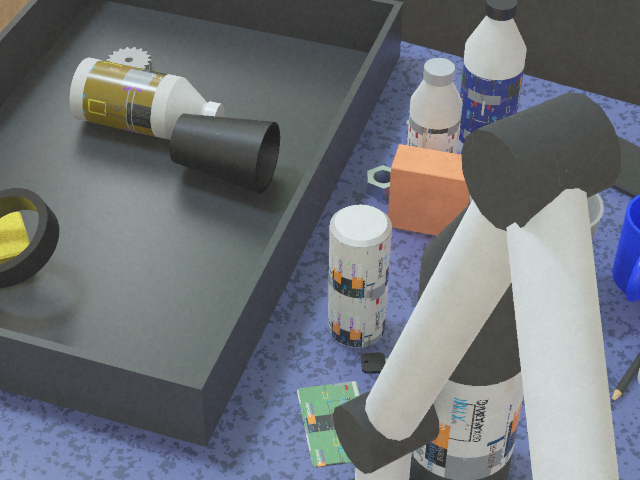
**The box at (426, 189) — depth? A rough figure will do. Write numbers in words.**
One hundred twenty-two centimetres.

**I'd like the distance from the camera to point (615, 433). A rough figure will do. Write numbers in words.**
One hundred eight centimetres.

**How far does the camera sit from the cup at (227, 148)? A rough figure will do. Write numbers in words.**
One hundred twenty-five centimetres.

